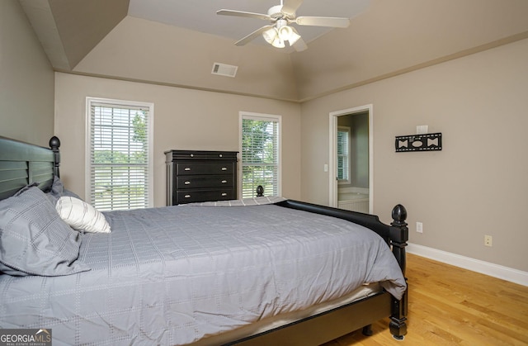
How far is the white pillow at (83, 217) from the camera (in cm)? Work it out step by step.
Edge pixels: (56, 202), (110, 232)
Real size ~ 38.5 cm
Apparent size = sqrt((110 - 56)**2 + (232 - 202)**2) = 62 px
Focal length ~ 290 px
Depth = focal length * real size / apparent size = 290 * 38.5 / 62 = 180.1 cm
